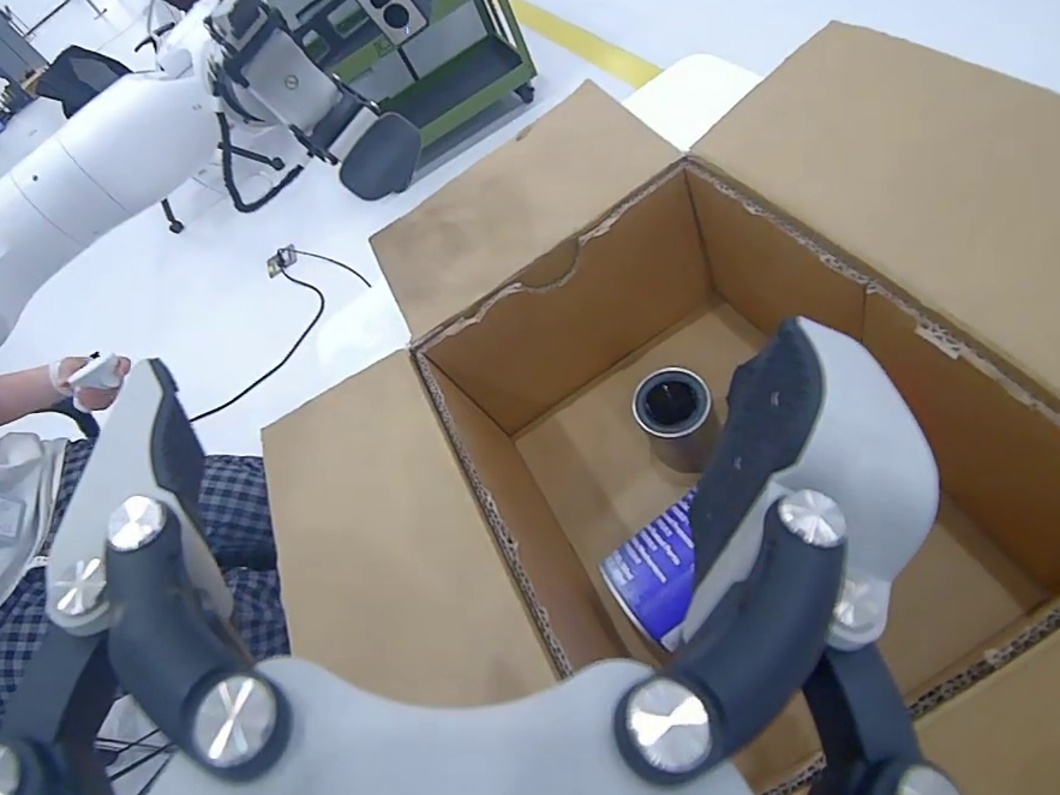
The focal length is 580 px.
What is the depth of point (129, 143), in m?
0.411
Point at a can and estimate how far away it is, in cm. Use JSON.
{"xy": [647, 573], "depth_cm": 34.0}
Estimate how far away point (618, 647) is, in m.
0.365
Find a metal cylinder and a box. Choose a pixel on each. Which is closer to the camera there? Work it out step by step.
Metal cylinder: at (674, 405), depth ~ 39.8 cm
Box: at (1053, 282), depth ~ 22.5 cm
Comparison: 22.5 < 39.8
Closer: box
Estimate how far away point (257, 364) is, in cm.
168.3
